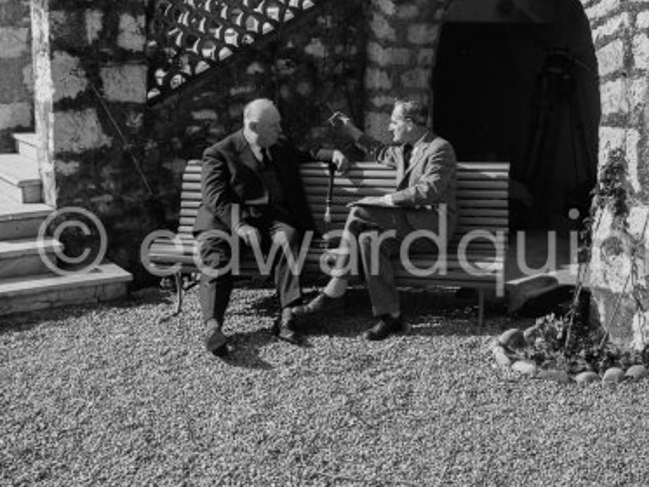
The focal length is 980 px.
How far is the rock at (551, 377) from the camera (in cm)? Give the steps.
Edges: (535, 374), (572, 378)
True size ≈ 19.0 cm
Size in pixels = √((572 - 535)² + (378 - 374)²) = 37 px
Depth = focal length × true size / size in pixels = 980 × 19.0 / 37 = 503.2 cm
